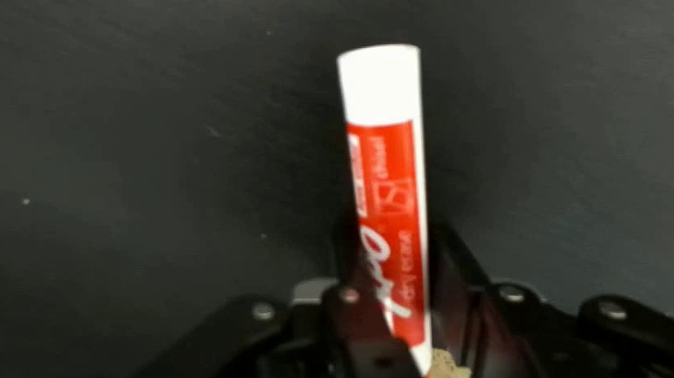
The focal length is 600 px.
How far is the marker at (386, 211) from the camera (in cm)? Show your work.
True span ≈ 1.7 cm
Edges: (357, 213), (426, 210)
Span in pixels = sqrt((426 - 357)^2 + (213 - 210)^2) = 69 px
Depth = focal length * true span / span in pixels = 600 * 1.7 / 69 = 14.8 cm
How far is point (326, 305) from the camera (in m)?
0.125
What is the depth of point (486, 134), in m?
0.168
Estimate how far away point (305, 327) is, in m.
0.124
